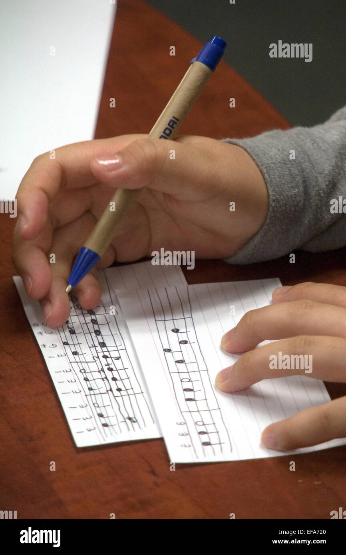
Question: distance camera the blue pen tip @ (82,266)
Report lengths in inches.
Answer: 15.5

Question: Next: overall length of the blue pen tip @ (82,266). Report lengths in inches.
Answer: 0.9

Question: How much jaw opening does the blue pen cap @ (211,52) require? Report lengths in inches.
Answer: 0.4

Question: How far off is the blue pen cap @ (211,52) from whoever took this picture? Report lengths in inches.
Answer: 15.9

